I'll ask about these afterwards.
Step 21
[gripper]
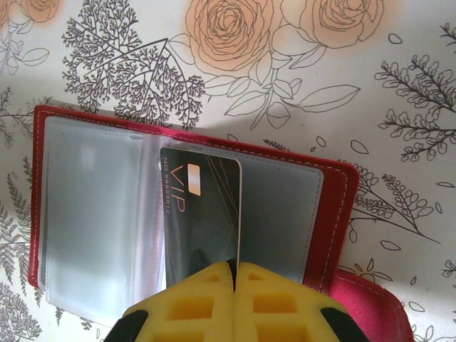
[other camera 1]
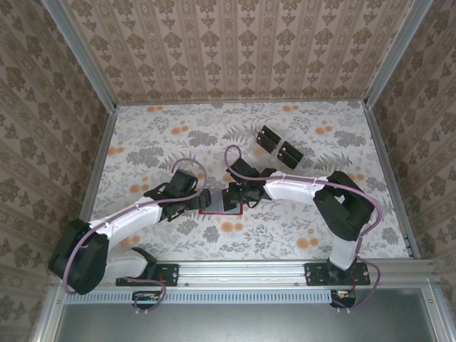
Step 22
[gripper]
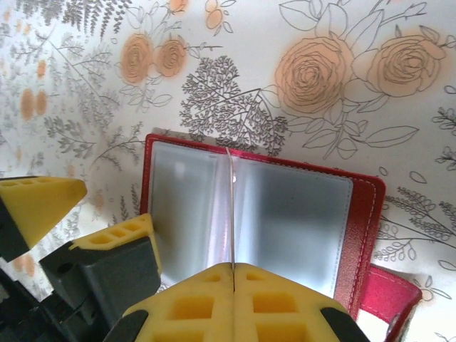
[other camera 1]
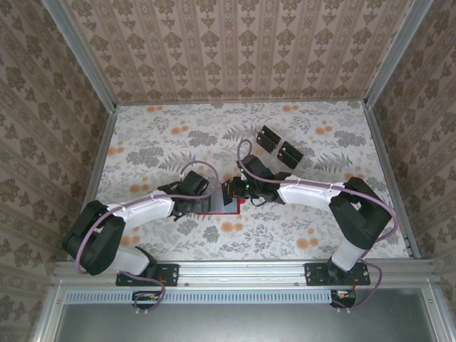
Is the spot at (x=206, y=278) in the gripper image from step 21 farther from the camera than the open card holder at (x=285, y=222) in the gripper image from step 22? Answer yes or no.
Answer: No
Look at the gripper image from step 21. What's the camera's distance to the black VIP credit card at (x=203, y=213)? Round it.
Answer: 11 centimeters
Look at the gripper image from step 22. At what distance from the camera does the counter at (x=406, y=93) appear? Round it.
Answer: 12 centimeters
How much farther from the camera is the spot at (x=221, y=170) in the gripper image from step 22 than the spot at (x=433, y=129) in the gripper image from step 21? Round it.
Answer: 8 centimeters
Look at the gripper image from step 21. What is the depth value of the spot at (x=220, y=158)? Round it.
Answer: 10 centimeters
